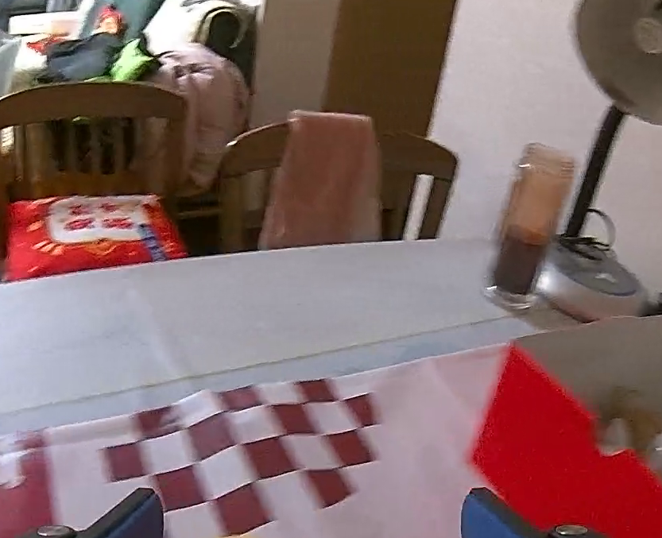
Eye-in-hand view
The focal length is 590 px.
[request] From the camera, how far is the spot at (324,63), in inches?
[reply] I'd say 84.6 in.
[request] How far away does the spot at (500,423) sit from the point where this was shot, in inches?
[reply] Around 15.3 in.
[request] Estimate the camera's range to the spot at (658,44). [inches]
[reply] Somewhere near 18.0 in.
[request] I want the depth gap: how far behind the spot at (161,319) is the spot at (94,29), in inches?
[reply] Estimated 91.5 in.
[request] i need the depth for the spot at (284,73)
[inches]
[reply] That's 82.5 in.
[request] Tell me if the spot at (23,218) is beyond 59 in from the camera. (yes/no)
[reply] no
